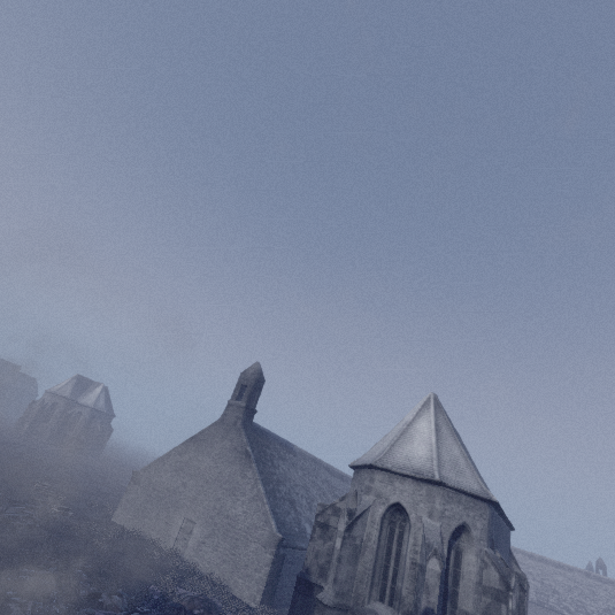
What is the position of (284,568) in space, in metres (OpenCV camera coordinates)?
(-1.33, 14.96, 20.93)

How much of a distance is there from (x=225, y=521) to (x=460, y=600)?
13.4m

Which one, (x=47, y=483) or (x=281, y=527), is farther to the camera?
(x=47, y=483)

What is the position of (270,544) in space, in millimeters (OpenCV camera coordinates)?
(-2010, 12948, 19911)

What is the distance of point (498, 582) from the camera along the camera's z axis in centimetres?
1414

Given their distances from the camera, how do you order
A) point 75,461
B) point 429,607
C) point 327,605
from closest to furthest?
1. point 429,607
2. point 327,605
3. point 75,461

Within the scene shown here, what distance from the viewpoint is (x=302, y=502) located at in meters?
26.3

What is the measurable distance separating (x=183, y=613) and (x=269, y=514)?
7.77m

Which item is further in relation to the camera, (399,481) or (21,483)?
(21,483)

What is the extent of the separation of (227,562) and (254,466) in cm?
512

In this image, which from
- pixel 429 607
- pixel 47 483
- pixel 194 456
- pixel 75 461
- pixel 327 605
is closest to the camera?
pixel 429 607

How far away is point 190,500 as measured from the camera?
24194 mm

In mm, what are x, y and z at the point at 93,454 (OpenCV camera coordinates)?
(-39940, 28100, 68011)

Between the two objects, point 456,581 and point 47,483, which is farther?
point 47,483

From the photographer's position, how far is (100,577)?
50.5 feet

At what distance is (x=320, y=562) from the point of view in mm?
17143

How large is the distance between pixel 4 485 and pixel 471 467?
2932cm

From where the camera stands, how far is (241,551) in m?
20.5

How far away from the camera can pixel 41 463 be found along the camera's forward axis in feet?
128

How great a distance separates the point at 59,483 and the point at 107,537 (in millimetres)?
15420

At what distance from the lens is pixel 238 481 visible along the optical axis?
76.0 feet

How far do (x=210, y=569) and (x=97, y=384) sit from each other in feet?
199

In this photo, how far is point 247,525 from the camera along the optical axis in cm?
2119
